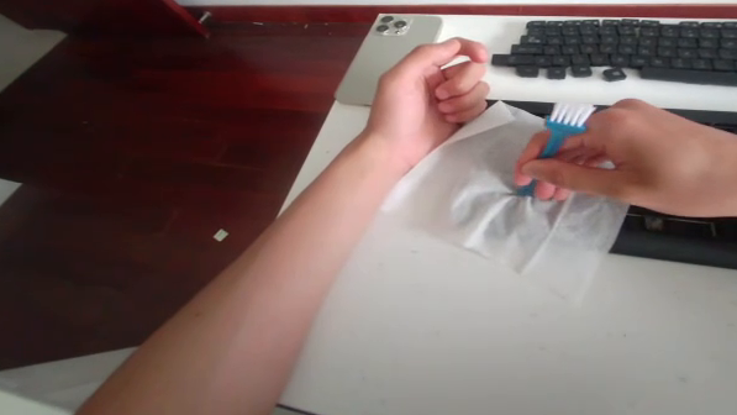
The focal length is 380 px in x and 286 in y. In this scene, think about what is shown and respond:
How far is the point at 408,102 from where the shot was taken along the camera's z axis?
253 millimetres

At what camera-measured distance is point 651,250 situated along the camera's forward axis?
0.25 metres

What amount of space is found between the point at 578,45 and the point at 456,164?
0.655 ft

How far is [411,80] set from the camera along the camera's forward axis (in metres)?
0.24

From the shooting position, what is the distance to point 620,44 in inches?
11.34

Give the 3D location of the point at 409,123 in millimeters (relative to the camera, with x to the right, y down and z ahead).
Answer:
(28, -77, 266)

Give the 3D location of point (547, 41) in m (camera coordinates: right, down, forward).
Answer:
(0.171, -0.203, 0.310)

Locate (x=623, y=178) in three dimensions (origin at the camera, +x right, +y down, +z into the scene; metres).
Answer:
(0.136, -0.017, 0.193)

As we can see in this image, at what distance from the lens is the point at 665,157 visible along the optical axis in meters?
0.17

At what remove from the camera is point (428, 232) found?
302 millimetres

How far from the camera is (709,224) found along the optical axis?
24.2cm

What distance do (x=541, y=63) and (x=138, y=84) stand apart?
1842 mm

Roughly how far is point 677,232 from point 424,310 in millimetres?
183

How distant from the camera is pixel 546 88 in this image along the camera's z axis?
304 millimetres

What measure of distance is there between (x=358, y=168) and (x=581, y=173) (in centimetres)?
14.7

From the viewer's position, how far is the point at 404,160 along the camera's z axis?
290 millimetres
